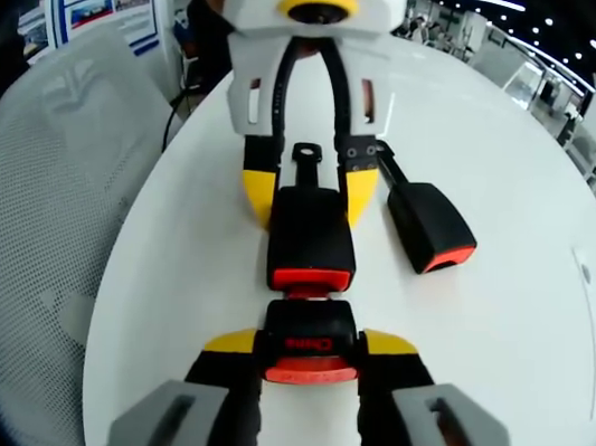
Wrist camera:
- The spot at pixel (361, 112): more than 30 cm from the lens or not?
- No.
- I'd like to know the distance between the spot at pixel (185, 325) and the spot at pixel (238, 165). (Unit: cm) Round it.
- Roughly 15 cm.
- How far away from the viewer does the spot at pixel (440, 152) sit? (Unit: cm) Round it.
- Roughly 25 cm.
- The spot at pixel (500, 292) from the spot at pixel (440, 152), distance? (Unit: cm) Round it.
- Roughly 18 cm.
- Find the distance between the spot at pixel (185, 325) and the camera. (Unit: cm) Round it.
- Roughly 13 cm.
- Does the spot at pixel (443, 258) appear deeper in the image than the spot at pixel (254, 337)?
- Yes.
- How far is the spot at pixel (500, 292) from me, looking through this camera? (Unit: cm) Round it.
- Roughly 14 cm.
